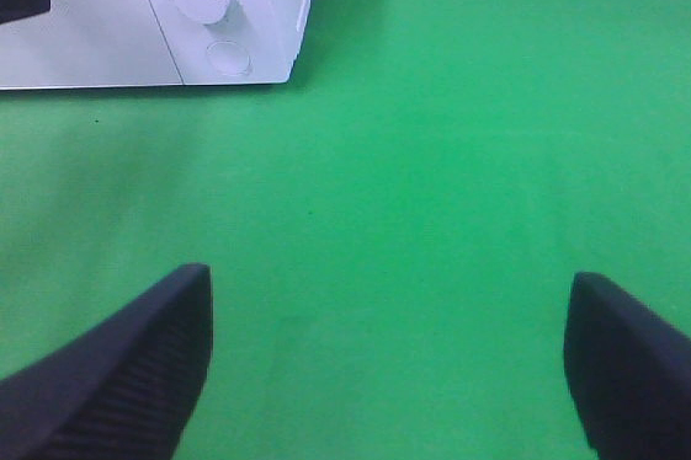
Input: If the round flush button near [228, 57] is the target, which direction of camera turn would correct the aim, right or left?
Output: Left
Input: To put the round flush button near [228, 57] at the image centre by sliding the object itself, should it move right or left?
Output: Right
